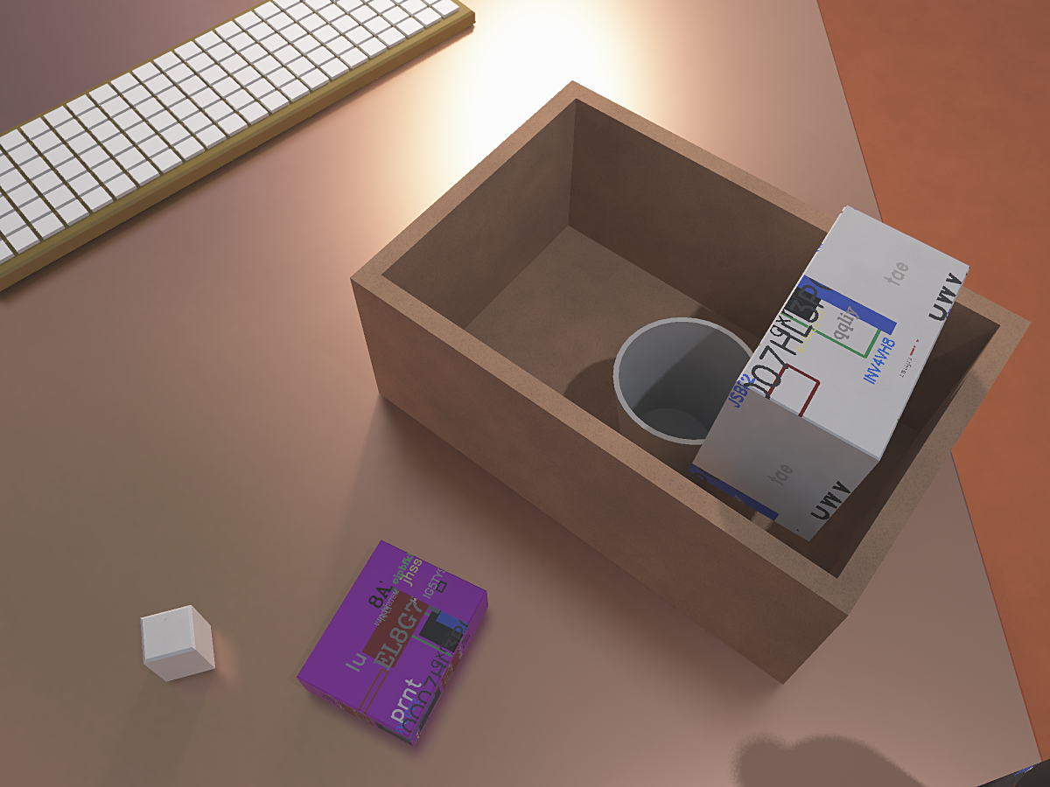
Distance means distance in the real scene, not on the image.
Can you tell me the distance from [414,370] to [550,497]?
4.22 inches

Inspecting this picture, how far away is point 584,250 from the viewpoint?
665mm

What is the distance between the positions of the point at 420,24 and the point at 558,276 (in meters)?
0.279

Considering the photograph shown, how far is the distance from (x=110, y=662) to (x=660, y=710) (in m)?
0.302

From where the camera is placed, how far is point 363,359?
2.036 ft

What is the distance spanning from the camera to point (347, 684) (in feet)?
1.585

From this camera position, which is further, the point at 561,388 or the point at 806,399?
the point at 561,388

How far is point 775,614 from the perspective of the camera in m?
0.455

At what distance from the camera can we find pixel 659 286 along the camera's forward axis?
64.9cm

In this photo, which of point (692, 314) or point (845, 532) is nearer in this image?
point (845, 532)

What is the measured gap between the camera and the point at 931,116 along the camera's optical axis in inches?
64.05

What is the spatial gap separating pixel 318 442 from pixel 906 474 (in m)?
0.342

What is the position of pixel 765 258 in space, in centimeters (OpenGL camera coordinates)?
(14.6, 8.2, -56.8)

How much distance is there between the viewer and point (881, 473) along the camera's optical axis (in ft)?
1.885

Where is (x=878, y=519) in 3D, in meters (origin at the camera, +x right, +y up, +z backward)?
(0.163, -0.058, -0.432)

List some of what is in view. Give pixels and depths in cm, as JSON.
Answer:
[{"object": "box", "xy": [831, 374], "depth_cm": 41.5}, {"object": "cup", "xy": [675, 386], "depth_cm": 57.7}]

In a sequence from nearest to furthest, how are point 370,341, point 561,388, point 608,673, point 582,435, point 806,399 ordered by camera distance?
point 806,399 → point 582,435 → point 608,673 → point 370,341 → point 561,388

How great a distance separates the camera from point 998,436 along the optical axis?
4.261 ft
